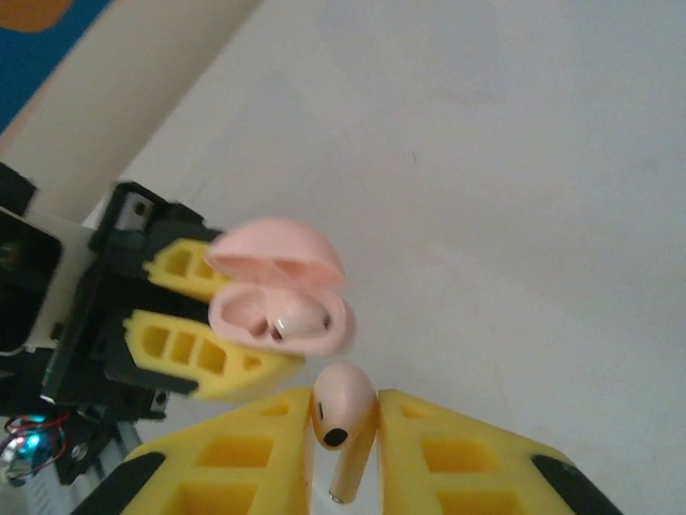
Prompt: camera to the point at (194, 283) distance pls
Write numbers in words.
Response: sixteen centimetres

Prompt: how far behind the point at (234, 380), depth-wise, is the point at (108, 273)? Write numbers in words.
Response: three centimetres

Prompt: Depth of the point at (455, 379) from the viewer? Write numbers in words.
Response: twenty-six centimetres

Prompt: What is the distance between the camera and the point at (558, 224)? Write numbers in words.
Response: twenty-seven centimetres

